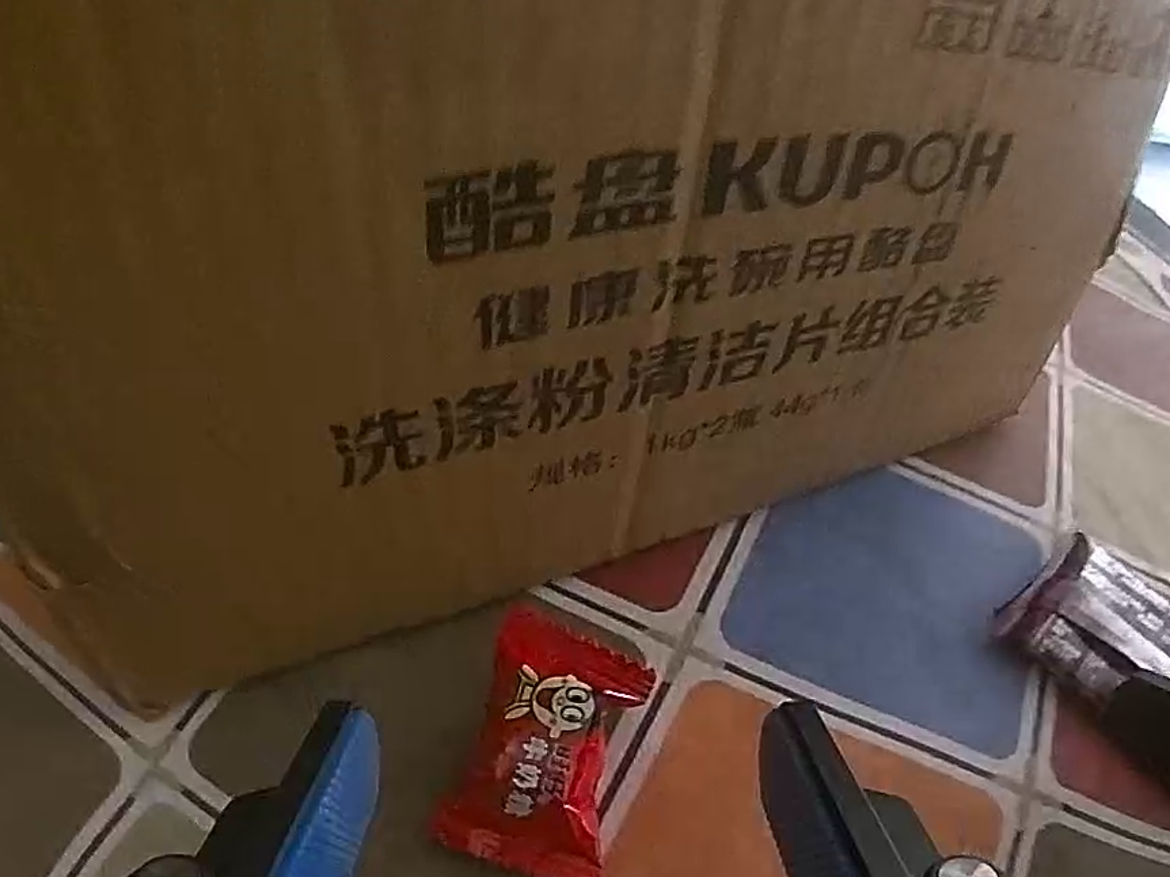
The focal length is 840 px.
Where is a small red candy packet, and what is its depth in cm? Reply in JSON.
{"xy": [520, 811], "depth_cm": 12.8}
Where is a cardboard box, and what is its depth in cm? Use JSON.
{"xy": [384, 160], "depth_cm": 8.4}
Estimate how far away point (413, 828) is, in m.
0.135
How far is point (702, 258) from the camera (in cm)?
11.4
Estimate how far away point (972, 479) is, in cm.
19.5
